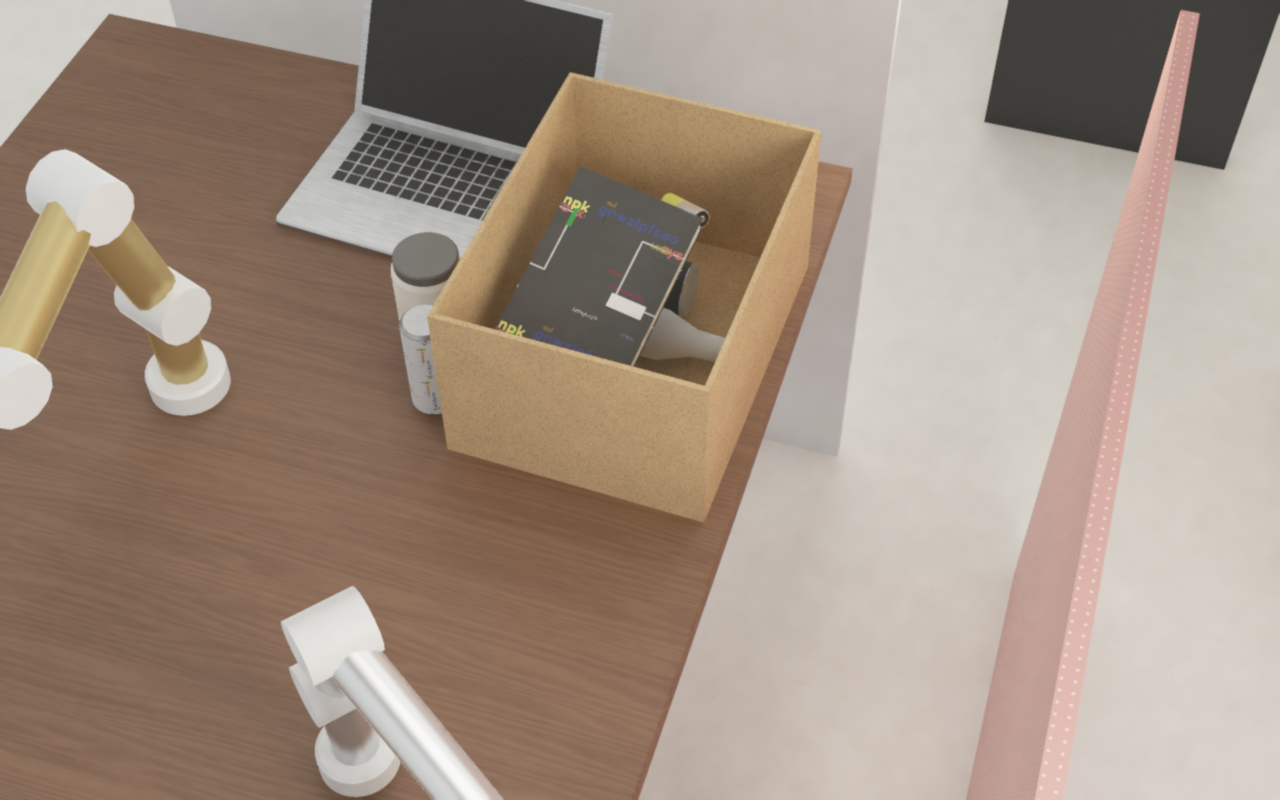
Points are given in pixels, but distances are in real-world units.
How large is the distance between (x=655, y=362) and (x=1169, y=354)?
1.407 meters

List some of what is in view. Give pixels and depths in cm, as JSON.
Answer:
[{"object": "book", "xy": [602, 270], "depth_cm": 183.5}]

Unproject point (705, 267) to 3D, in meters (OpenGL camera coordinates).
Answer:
(0.079, 0.161, -2.049)

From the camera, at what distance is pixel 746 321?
68.58 inches

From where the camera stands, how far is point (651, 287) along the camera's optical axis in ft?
6.003

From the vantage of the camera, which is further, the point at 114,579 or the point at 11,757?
the point at 114,579

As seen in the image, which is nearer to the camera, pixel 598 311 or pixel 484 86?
pixel 598 311

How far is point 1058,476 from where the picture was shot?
6.769ft

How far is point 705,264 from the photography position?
2.052 meters

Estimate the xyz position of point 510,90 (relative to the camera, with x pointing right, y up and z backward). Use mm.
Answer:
(-164, 391, -2139)

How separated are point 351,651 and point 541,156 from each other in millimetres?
721

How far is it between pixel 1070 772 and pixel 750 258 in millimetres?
985

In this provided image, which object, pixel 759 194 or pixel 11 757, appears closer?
pixel 11 757

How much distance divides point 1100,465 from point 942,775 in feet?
3.774

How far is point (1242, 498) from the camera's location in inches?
110.72

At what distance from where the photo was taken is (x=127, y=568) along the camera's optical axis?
1.782 metres

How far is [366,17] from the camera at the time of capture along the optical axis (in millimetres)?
2170

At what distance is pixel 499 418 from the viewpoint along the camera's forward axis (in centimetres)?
180.1
